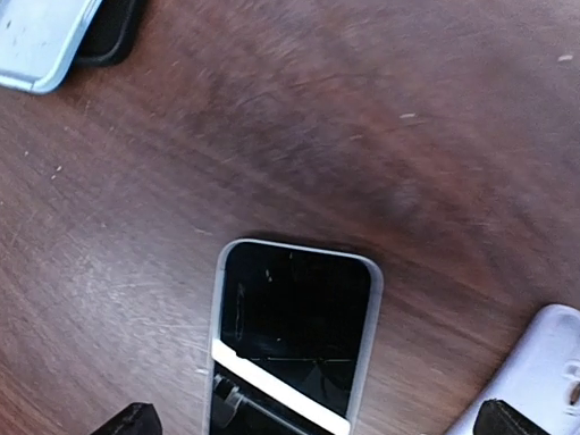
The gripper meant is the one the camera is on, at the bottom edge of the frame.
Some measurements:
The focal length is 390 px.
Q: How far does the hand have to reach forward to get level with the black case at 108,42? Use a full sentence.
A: To be level with the black case at 108,42, the gripper must still advance 13.2 cm.
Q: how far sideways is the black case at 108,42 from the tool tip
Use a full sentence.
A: In the left-right direction, the black case at 108,42 is displaced from the claw by 11.1 cm to the left.
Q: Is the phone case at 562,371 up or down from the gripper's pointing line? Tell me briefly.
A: Move down.
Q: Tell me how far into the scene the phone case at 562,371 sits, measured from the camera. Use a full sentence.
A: Seen from the camera, the phone case at 562,371 lies at a depth of 17.5 cm.
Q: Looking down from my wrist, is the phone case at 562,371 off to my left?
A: no
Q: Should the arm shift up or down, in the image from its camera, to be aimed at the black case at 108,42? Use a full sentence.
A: Aiming the end effector at the black case at 108,42 requires, in the camera image, a move up.
